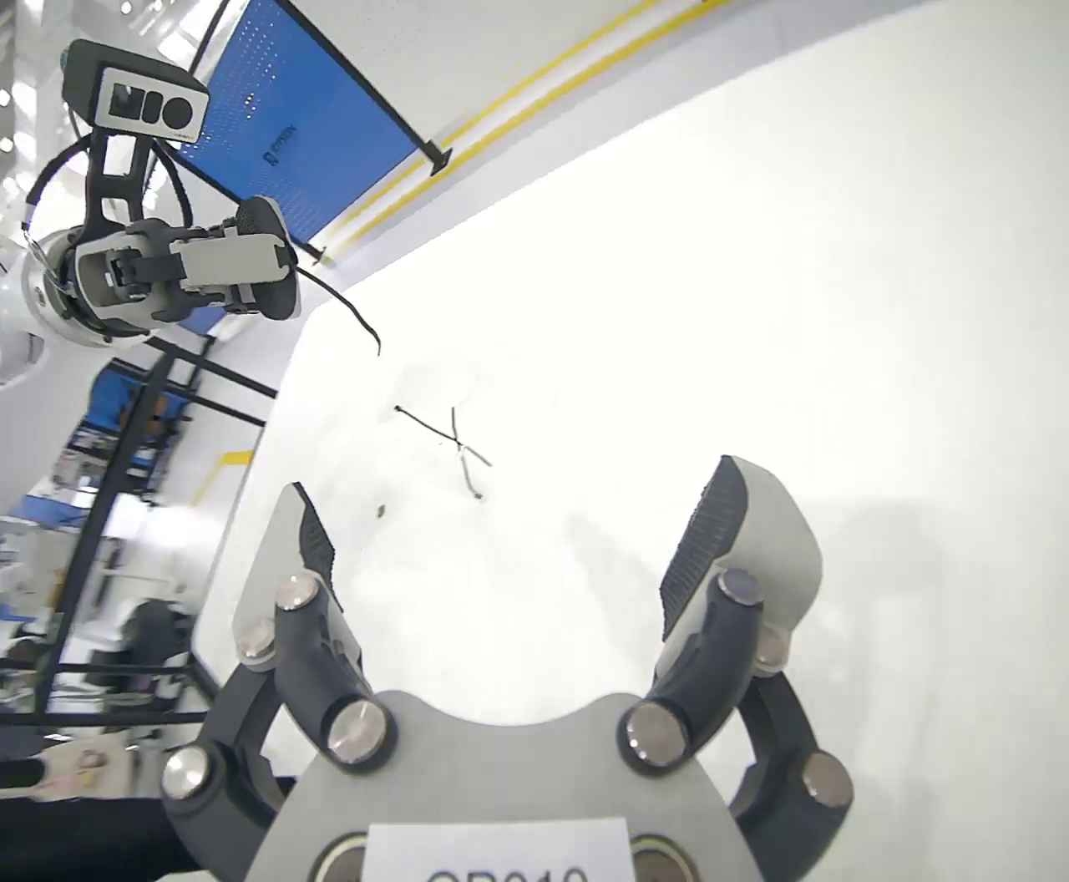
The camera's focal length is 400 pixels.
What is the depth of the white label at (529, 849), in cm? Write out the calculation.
Actual size ≈ 3.2 cm
Endpoints: (367, 849), (630, 849)
Size in pixels = 630 − 367 = 263 px
Depth = focal length × actual size ÷ size in pixels = 400 × 3.2 ÷ 263 = 4.9 cm
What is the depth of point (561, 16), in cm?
154.7
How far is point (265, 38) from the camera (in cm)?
168.9
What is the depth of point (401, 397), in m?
0.43
